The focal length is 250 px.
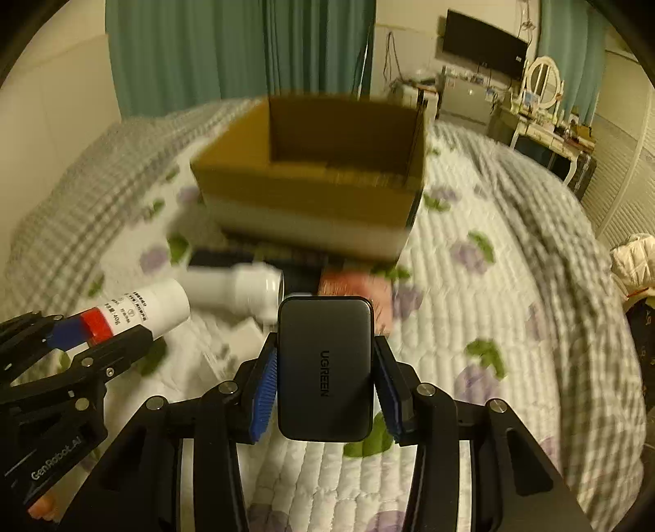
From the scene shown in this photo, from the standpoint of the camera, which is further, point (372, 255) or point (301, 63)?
point (301, 63)

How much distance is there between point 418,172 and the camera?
21.8 centimetres

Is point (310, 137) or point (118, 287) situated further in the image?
point (310, 137)

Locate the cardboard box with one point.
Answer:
(310, 171)

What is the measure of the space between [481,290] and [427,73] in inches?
75.30

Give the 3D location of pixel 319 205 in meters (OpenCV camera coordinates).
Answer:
(-0.006, -0.057, 0.201)

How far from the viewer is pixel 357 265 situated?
0.267 metres

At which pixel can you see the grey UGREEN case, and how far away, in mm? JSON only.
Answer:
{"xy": [325, 369], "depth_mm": 98}

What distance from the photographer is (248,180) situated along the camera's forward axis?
0.197m

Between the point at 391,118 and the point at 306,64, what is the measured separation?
85.03 inches

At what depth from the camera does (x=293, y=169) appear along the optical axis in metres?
0.358

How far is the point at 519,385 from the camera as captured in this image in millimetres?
166

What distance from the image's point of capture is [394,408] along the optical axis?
0.070 m

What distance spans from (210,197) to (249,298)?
116 millimetres

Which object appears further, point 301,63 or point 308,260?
point 301,63

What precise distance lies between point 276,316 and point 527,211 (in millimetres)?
380

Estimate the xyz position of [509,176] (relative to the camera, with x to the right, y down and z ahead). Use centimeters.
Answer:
(34.6, -18.7, 35.9)

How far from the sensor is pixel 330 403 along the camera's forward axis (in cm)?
9.4

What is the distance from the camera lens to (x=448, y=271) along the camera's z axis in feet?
0.817

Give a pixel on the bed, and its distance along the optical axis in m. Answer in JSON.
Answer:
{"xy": [511, 295], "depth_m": 0.220}
